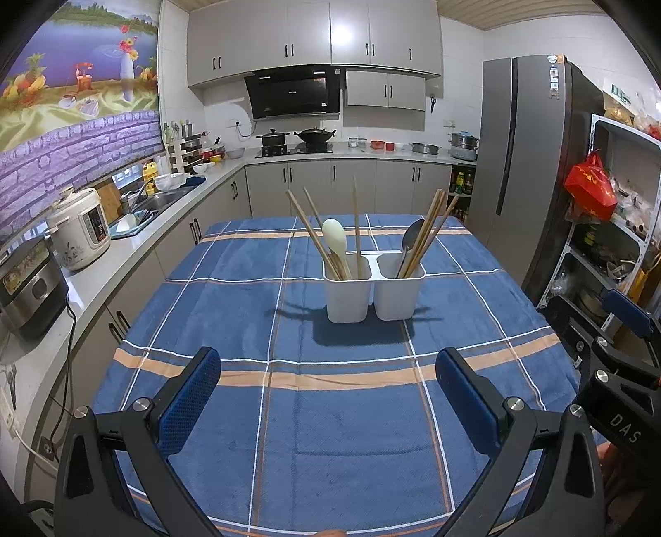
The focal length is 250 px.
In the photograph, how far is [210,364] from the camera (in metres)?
0.102

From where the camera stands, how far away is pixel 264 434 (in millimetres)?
259

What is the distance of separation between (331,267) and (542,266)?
1.677 metres

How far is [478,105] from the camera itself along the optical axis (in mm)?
2164

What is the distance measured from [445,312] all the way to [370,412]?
0.779ft

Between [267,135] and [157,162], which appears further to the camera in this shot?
[267,135]

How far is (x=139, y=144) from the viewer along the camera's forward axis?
1217mm

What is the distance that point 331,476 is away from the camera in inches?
8.54

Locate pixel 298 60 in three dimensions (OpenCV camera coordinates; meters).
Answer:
(-0.277, -1.935, 1.665)

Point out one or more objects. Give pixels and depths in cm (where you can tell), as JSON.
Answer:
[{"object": "kitchen counter", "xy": [82, 276]}, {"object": "white two-compartment utensil holder", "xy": [374, 291]}, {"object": "pale spoon", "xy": [336, 243], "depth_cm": 39.9}, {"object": "blue plaid tablecloth", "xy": [330, 413], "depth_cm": 28.6}, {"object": "grey fridge", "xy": [525, 182], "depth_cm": 120.4}, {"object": "rice cooker", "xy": [79, 233]}]

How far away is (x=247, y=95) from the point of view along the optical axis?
2102 millimetres

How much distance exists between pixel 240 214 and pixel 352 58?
1774 millimetres

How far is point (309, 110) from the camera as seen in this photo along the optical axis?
217.3 centimetres

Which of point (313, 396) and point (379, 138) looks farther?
point (379, 138)

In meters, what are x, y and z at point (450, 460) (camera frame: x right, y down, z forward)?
(0.144, 0.220, 0.217)

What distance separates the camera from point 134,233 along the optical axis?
854mm

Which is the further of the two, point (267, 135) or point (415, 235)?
point (267, 135)

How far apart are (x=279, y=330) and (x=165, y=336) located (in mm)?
217
